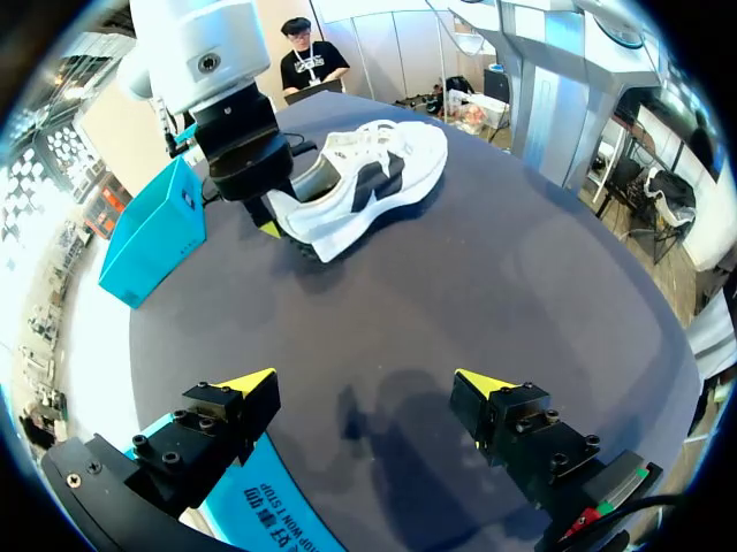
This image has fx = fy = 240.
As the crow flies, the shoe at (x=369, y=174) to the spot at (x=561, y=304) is 30 centimeters.
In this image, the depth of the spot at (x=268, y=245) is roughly 40 centimeters.
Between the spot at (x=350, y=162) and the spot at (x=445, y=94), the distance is 225 centimeters.
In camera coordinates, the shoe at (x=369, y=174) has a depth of 28 centimeters.
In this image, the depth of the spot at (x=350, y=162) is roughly 26 centimeters.
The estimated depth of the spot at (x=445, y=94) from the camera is 168 centimeters.
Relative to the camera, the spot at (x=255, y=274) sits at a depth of 37 centimeters.
